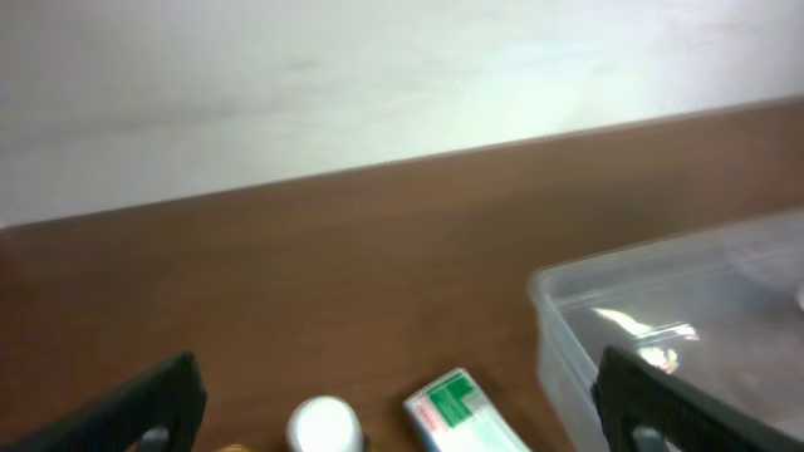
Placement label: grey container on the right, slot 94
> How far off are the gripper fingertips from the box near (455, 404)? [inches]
8.5 inches
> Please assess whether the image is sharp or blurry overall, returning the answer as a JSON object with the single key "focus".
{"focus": "blurry"}
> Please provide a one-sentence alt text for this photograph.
A robotic gripper is positioned above a brown surface holding several items, with a pale wall behind.
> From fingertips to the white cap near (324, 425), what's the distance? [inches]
5.1 inches
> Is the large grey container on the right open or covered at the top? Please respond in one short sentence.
The container is open at the top.
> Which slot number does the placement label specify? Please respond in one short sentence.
The placement label specifies slot 94.
